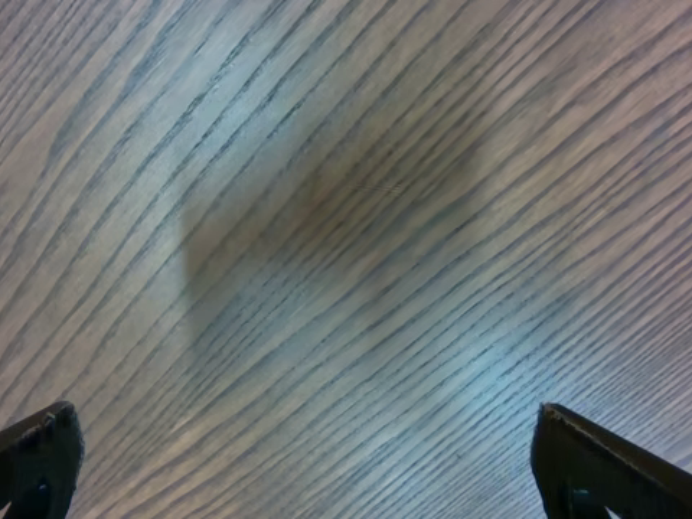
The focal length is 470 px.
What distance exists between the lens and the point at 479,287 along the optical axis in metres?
0.195

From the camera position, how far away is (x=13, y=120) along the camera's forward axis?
166mm

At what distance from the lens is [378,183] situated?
18.2 centimetres

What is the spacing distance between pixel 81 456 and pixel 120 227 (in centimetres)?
10.8

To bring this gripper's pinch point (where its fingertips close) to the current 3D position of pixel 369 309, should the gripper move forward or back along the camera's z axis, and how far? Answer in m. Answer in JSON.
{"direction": "forward", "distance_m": 0.100}

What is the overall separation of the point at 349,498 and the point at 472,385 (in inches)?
3.08

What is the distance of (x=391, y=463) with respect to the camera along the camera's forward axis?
0.704 feet

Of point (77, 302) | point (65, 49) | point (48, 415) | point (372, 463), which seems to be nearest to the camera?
point (48, 415)

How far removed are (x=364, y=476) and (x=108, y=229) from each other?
0.156 m

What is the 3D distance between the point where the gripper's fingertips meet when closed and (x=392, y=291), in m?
0.105

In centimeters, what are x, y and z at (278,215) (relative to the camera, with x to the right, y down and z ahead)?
(-2.7, -1.7, 18.2)

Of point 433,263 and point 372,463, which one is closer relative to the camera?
point 433,263

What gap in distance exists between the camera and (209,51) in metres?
0.166

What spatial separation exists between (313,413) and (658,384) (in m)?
0.149

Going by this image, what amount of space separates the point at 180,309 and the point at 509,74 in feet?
0.512

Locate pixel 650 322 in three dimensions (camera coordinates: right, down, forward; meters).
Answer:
(0.126, 0.026, 0.204)

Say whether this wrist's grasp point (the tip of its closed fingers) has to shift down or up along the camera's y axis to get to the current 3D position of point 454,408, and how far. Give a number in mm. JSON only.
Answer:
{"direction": "down", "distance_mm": 31}

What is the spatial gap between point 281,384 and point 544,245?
4.80 inches

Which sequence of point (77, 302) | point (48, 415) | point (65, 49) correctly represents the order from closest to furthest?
point (48, 415) < point (65, 49) < point (77, 302)

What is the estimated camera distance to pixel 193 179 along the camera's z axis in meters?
0.177

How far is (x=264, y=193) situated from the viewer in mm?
180

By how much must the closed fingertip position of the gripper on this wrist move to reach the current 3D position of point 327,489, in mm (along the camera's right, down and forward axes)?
(0, 72, 122)

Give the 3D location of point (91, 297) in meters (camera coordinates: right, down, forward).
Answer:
(-0.106, 0.016, 0.186)

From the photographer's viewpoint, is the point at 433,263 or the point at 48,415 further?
the point at 433,263

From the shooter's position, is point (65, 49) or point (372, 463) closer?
point (65, 49)

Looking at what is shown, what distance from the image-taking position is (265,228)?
0.602ft

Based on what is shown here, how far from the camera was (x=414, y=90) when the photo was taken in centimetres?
17.4
